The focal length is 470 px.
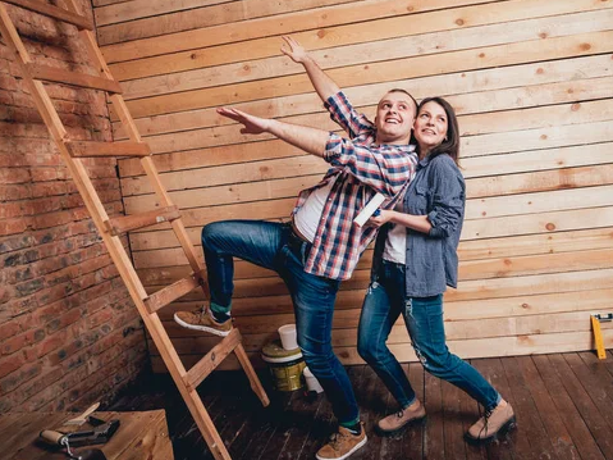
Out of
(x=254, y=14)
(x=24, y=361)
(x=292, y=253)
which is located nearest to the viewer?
(x=292, y=253)

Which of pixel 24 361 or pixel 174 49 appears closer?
pixel 24 361

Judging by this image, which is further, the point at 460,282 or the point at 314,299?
the point at 460,282

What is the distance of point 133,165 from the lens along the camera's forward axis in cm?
338

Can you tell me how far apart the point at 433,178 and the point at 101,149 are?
5.28 feet

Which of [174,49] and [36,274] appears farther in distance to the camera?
[174,49]

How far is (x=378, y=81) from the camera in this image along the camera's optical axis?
9.73 ft

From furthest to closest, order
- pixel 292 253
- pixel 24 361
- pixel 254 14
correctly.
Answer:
pixel 254 14
pixel 24 361
pixel 292 253

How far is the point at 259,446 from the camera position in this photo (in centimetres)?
254

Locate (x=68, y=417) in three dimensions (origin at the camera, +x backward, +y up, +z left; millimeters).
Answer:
(-1815, -702, 895)

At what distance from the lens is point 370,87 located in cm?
298

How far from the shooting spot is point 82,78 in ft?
7.89

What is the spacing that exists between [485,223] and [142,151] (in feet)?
7.09

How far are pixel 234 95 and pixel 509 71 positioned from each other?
5.85 ft

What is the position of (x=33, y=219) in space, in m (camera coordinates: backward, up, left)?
(-2.66, 0.06, 1.52)

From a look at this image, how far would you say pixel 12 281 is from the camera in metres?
2.50

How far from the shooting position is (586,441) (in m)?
2.25

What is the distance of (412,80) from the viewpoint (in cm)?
294

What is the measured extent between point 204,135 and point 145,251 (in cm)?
97

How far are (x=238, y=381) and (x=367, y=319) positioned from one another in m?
1.39

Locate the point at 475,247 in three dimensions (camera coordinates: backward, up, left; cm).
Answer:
(-306, -12, -111)

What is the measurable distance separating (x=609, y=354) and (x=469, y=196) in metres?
1.38

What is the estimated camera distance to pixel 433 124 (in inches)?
85.5
